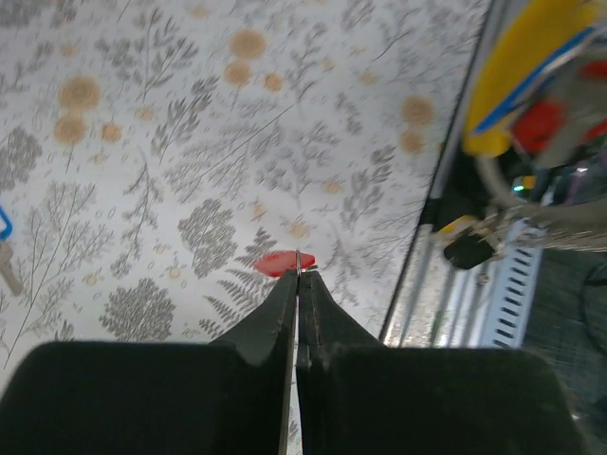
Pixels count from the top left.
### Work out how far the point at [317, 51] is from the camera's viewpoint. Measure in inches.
Around 16.4 in.

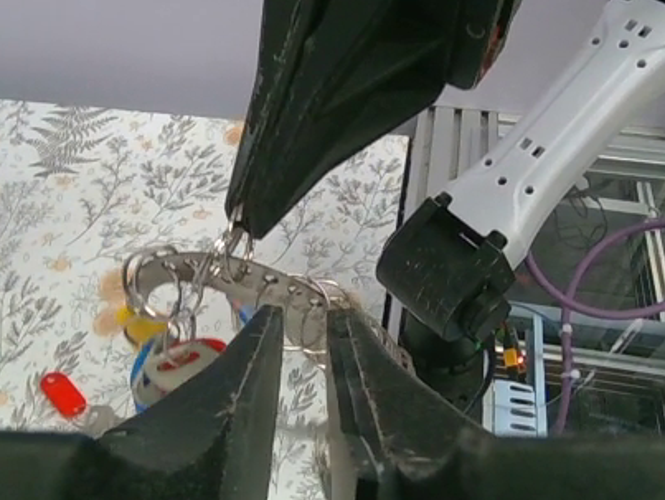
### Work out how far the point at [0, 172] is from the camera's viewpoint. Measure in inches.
Around 26.9 in.

